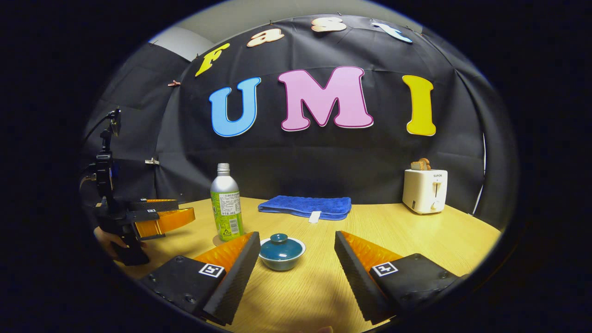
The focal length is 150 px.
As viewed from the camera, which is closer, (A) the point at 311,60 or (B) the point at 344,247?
(B) the point at 344,247

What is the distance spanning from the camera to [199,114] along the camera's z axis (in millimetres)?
670

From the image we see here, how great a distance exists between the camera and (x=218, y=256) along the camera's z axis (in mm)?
83

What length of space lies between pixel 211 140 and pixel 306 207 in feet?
2.02

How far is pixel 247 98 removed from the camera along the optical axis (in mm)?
573

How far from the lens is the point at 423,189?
0.31 metres

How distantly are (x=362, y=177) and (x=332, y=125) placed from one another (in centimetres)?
25.3

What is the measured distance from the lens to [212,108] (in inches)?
24.88

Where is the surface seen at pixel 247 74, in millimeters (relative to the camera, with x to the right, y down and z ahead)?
(-243, -531, 545)

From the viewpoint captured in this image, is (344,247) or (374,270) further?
(344,247)

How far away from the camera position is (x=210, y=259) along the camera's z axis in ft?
0.25

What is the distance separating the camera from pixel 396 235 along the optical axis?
0.841 ft

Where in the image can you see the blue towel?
[305,206]

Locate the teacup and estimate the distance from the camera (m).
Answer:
(281,256), 0.166 m

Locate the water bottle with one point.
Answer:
(226,206)

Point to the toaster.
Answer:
[424, 189]

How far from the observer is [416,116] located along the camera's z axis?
0.38 meters

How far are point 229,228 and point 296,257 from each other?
160 mm

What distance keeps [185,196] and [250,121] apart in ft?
2.29

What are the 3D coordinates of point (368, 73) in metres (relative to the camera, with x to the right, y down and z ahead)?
(0.275, -0.427, 0.404)

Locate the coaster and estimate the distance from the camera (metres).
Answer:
[216, 240], 0.257 metres

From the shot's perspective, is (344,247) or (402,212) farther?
(402,212)
